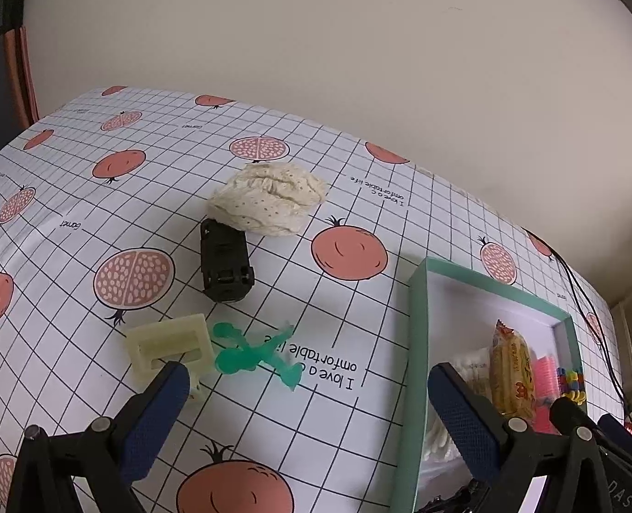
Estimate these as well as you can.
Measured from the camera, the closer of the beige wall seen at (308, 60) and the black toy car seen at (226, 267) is the black toy car.
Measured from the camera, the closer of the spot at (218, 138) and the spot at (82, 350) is the spot at (82, 350).
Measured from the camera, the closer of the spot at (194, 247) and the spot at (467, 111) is the spot at (194, 247).
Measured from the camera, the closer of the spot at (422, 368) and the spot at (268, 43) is the spot at (422, 368).
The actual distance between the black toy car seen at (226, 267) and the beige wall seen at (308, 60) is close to 35.1 cm.
